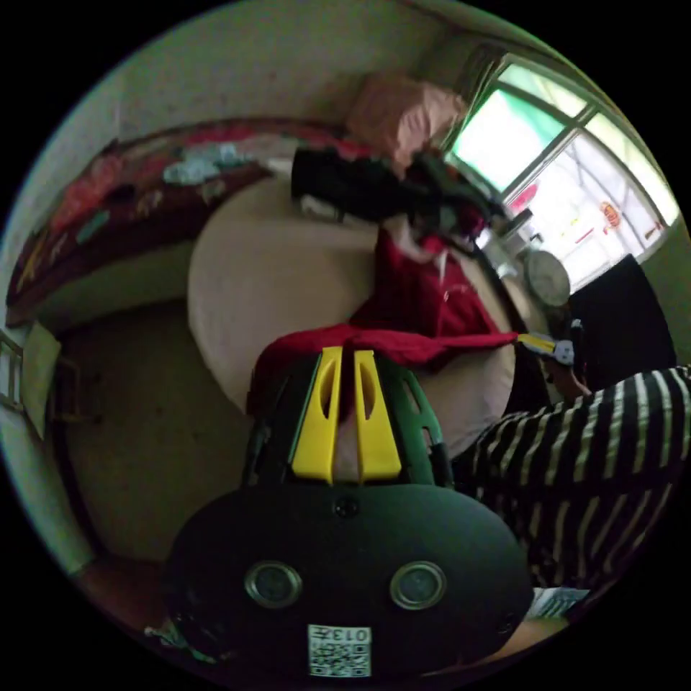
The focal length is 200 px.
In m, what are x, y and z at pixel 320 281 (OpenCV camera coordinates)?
(-0.060, -0.151, 0.422)

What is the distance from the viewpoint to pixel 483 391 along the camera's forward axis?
0.49 m

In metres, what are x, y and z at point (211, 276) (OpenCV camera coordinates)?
(-0.282, -0.153, 0.347)

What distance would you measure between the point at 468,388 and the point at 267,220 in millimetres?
695

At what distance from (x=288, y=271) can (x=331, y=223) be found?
0.787 ft

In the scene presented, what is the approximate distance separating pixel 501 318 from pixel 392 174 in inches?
28.39

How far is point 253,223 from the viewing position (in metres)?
0.43

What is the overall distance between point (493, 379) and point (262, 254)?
72.1 cm

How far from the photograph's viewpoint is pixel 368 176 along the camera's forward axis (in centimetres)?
54.5

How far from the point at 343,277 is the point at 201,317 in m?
0.31

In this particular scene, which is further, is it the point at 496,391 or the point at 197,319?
the point at 496,391

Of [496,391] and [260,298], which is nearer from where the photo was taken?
[260,298]

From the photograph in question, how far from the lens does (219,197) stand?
52.5 centimetres

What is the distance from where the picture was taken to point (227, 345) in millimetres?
314

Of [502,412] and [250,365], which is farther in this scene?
[502,412]

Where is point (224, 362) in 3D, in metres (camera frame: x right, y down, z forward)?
(-0.208, 0.020, 0.302)

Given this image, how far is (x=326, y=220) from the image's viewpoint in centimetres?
51.7

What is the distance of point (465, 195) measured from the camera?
51.6cm

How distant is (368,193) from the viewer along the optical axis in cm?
54.3

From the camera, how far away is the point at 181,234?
536mm

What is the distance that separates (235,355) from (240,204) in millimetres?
470
